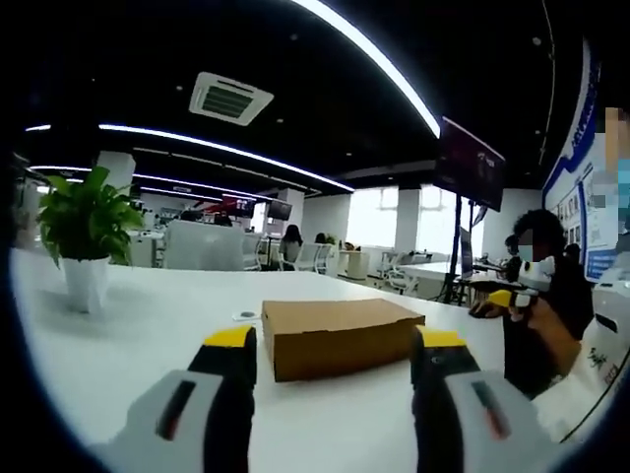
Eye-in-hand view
camera-to-surface at <384, 350> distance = 339 millimeters
the surface at <313, 322> distance from the surface at <194, 204> = 6256 millimeters
the surface at <415, 251> compared to the surface at <310, 258>, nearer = The surface at <310, 258>
the surface at <313, 322> z distance from camera = 318 millimeters
